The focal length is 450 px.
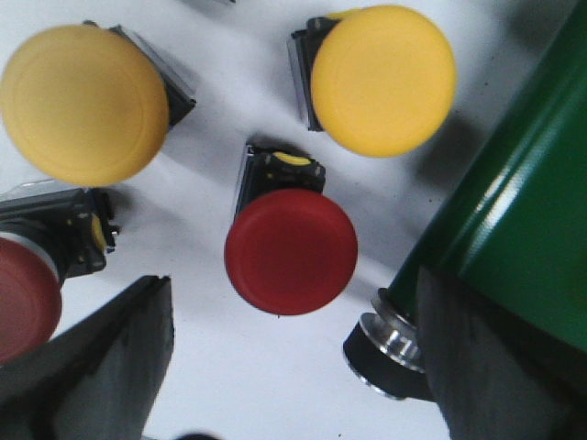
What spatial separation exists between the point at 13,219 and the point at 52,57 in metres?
0.06

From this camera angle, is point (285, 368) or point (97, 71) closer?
point (97, 71)

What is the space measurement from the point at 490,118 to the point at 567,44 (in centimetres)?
7.1

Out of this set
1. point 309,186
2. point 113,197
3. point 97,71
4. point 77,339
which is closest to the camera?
point 77,339

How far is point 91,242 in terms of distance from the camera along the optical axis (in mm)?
156

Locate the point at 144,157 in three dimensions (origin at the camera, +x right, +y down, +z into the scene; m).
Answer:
(-0.038, -0.011, 0.114)

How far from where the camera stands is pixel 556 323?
153 mm

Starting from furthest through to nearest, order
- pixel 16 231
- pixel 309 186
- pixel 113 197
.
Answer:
pixel 113 197, pixel 309 186, pixel 16 231

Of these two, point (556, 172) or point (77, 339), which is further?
point (556, 172)

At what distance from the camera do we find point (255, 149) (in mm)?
176

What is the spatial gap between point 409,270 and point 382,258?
0.07 m

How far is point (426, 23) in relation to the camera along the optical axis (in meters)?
0.11

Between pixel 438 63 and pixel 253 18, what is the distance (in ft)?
0.29

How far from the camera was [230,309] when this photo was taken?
0.702 ft

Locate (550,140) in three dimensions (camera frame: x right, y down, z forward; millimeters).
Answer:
(76, -17, 134)

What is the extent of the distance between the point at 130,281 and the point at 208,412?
8.1cm

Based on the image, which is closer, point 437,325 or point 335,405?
point 437,325

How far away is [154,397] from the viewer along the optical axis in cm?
10.6

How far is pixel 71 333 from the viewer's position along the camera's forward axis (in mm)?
83

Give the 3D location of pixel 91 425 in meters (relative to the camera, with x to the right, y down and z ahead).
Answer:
(-0.033, 0.037, 0.074)

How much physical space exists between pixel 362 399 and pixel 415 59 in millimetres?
190

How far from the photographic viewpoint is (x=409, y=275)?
14.9 centimetres

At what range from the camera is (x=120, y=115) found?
109 mm
